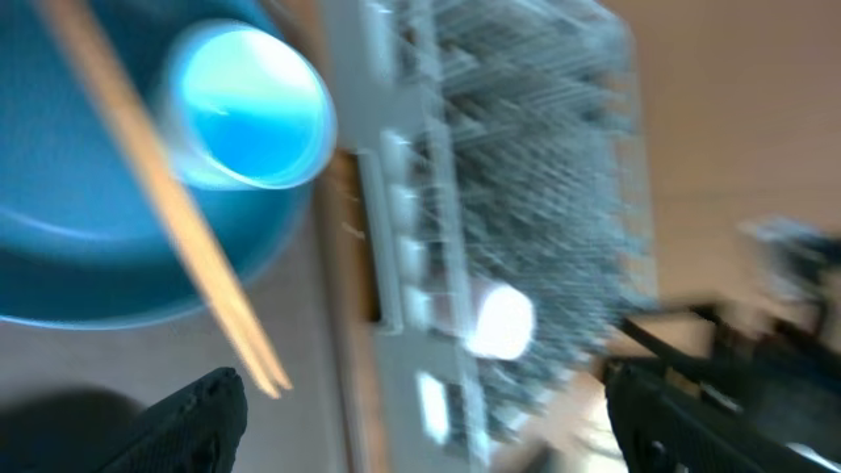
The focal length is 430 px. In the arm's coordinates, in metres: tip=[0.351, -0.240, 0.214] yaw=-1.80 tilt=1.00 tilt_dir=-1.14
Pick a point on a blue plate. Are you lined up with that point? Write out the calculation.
Blue plate: pixel (92, 273)
Spot straight below the gripper: (149, 324)
Gap right in the picture: about -0.013 m
Gap up in the picture: about 0.023 m
Picture right, in the arm's axes = (cos(yaw), sin(yaw)) = (cos(-1.80), sin(-1.80)) = (-0.227, -0.974)
Picture up, in the arm's axes = (-sin(yaw), cos(yaw)) = (0.974, -0.227)
Move = gap right * picture right + gap up * picture up = -0.013 * (-0.227, -0.974) + 0.023 * (0.974, -0.227) = (0.025, 0.007) m
Goal = tip + move = (0.351, -0.240) + (0.025, 0.007) = (0.376, -0.233) m
Length of the move = sqrt(0.025^2 + 0.007^2) = 0.026 m
Lined up (within 0.02 m)? 0.026 >= 0.02, so no
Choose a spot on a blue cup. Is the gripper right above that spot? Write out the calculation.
Blue cup: pixel (243, 113)
Spot straight below the gripper: (149, 324)
Gap right in the picture: about 0.048 m
Gap up in the picture: about 0.119 m
Picture right, in the arm's axes = (cos(yaw), sin(yaw)) = (cos(-1.80), sin(-1.80)) = (-0.227, -0.974)
Picture up, in the arm's axes = (-sin(yaw), cos(yaw)) = (0.974, -0.227)
Move = gap right * picture right + gap up * picture up = 0.048 * (-0.227, -0.974) + 0.119 * (0.974, -0.227) = (0.105, -0.074) m
Goal = tip + move = (0.351, -0.240) + (0.105, -0.074) = (0.456, -0.314) m
Length of the move = sqrt(0.105^2 + (-0.074)^2) = 0.128 m
Lined up (within 0.02 m)? 0.128 >= 0.02, so no
